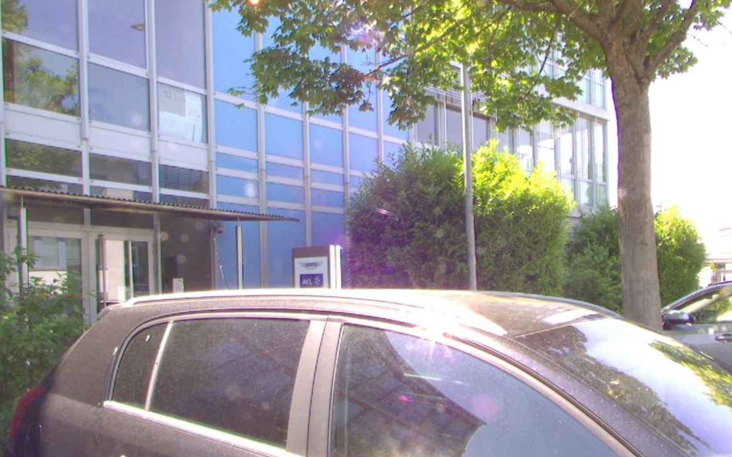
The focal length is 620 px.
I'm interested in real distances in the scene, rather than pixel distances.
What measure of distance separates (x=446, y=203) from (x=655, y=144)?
227 inches

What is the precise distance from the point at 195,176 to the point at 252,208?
122cm

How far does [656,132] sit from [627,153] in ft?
1.16

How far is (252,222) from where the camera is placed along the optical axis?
12382 millimetres

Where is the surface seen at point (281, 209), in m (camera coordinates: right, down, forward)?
(-1.75, -0.36, 13.02)

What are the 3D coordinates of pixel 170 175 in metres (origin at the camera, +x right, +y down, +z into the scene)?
(-3.73, -0.96, 12.22)

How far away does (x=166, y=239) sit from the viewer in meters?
12.6

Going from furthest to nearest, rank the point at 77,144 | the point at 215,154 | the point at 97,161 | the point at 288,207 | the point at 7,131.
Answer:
the point at 288,207 → the point at 215,154 → the point at 97,161 → the point at 77,144 → the point at 7,131

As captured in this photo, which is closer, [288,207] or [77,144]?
[77,144]

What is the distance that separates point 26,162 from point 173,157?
89.8 inches

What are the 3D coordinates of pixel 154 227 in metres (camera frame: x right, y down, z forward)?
(-4.28, 0.00, 12.88)

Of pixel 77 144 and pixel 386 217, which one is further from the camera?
pixel 386 217

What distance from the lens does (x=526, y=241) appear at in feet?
37.9

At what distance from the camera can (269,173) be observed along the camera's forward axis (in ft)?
42.2

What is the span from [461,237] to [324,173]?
14.3ft

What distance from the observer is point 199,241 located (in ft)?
39.0

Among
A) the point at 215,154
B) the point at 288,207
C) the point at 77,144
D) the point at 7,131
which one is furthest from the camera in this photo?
the point at 288,207

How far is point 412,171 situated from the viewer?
38.3 feet

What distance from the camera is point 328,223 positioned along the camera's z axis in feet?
46.0

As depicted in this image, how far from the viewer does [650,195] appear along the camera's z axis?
5.11m

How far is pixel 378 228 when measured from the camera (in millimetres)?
11429

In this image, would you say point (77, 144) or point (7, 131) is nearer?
point (7, 131)

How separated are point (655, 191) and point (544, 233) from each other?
6.57 metres
